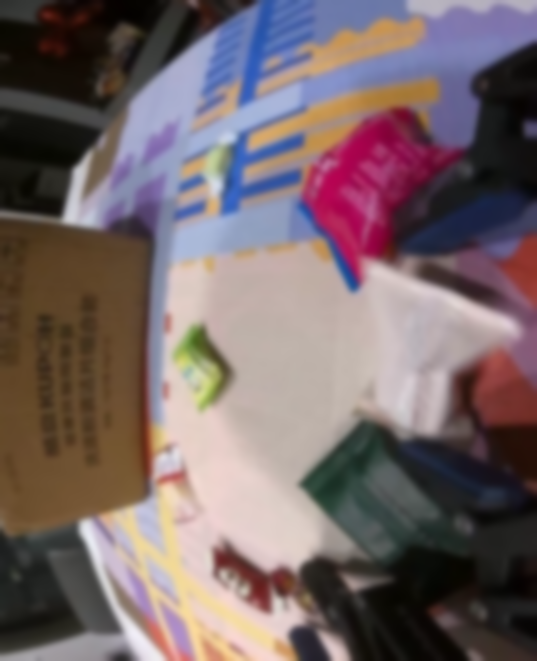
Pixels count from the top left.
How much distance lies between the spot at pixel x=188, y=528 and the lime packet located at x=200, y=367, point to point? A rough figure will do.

Straight line: 15 centimetres.

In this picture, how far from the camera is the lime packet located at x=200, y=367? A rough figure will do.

Somewhere near 19 centimetres.

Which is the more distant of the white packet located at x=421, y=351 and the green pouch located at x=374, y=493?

The green pouch is further.

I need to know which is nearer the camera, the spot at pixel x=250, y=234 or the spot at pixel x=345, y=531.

The closer one is the spot at pixel x=345, y=531.

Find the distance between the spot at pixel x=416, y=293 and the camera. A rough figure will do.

Maybe 9 centimetres.

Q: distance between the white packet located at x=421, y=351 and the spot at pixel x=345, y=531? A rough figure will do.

Looks like 9 centimetres.

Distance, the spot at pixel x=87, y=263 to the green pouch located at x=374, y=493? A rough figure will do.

Close to 23 centimetres.

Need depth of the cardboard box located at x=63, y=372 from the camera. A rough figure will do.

Maybe 20 centimetres.

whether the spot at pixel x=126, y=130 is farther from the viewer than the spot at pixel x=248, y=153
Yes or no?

Yes.

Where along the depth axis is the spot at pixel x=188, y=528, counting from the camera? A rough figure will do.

It's roughly 23 centimetres from the lens.

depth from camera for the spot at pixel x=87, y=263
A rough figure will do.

Its depth is about 21 centimetres.

